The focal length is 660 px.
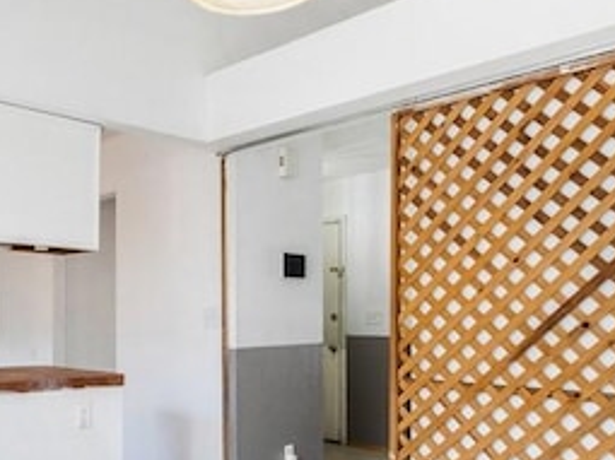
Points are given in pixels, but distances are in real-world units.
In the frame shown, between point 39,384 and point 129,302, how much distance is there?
5.09 feet

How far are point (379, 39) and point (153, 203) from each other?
1.75 meters

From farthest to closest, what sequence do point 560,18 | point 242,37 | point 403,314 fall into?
point 242,37 > point 403,314 > point 560,18

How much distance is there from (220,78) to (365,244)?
2.98m

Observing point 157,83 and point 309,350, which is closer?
point 157,83

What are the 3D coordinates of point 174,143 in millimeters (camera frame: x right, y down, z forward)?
(-759, -476, 3699)

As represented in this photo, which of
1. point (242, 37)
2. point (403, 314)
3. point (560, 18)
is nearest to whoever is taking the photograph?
point (560, 18)

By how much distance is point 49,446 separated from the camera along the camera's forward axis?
104 inches

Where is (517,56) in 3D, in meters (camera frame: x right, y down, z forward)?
(0.70, -0.59, 2.73)

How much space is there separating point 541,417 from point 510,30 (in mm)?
1446

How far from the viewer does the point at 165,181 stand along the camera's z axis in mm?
4060

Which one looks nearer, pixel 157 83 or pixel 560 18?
pixel 560 18

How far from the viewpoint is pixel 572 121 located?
111 inches

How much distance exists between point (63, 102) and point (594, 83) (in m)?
2.10

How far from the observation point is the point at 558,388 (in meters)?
2.73

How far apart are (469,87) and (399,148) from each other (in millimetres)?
387

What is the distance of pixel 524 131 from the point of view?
2.95 metres

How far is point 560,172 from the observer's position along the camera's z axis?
2.82 m

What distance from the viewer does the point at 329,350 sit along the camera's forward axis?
6.25m

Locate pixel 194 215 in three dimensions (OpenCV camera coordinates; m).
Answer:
(-0.69, -0.08, 3.90)

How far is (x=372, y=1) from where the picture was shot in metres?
4.08

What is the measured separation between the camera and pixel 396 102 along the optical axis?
10.4 ft

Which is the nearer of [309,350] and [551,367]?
[551,367]
